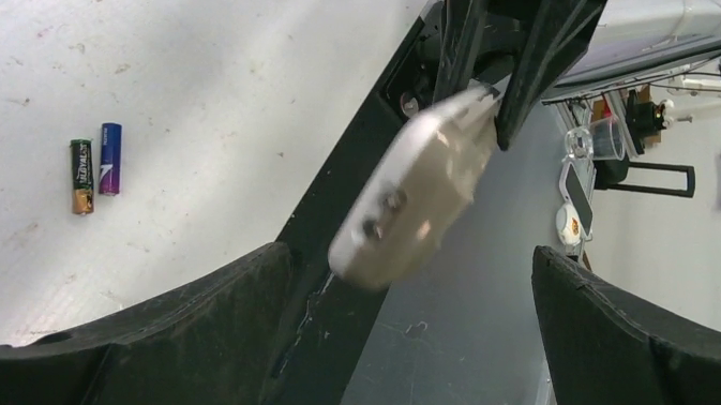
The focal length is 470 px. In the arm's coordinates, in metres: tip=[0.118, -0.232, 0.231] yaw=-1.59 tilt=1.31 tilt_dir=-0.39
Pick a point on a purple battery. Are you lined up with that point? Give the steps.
Purple battery: at (111, 130)
Spot straight below the gripper: (123, 277)
Gap right in the image ≈ -0.023 m
Gap up in the image ≈ 0.087 m
Image right, in the arm's axes = (cos(yaw), sin(yaw)) = (cos(-1.59), sin(-1.59)) = (-0.019, -1.000)
Image up, in the arm's axes = (-sin(yaw), cos(yaw)) = (1.000, -0.019)
Move = gap right × image right + gap up × image up = -0.023 × (-0.019, -1.000) + 0.087 × (1.000, -0.019) = (0.087, 0.021) m
Target = tip + move = (0.118, -0.232) + (0.087, 0.021) = (0.205, -0.211) m
Distance to move = √(0.087² + 0.021²) = 0.089 m
Lined up (within 0.02 m)? 0.089 ≥ 0.02, so no
